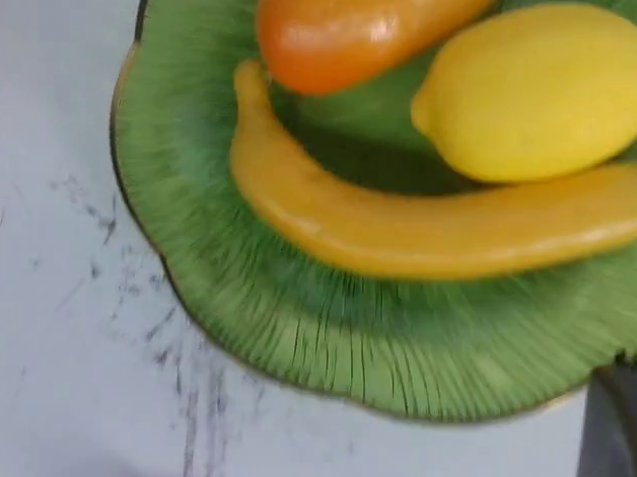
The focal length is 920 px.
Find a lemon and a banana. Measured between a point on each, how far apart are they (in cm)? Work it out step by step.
Lemon: at (542, 95), depth ~ 30.7 cm
Banana: at (523, 227), depth ~ 32.4 cm
Offset across the image ~ 4.4 cm
Depth offset = 32.4 - 30.7 = 1.7 cm
Straight-line distance = sqrt(offset across the image**2 + depth offset**2) = sqrt(4.4**2 + 1.7**2) = 4.7 cm
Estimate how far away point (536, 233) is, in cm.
32.2
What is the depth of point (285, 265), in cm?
38.0
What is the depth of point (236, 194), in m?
0.388
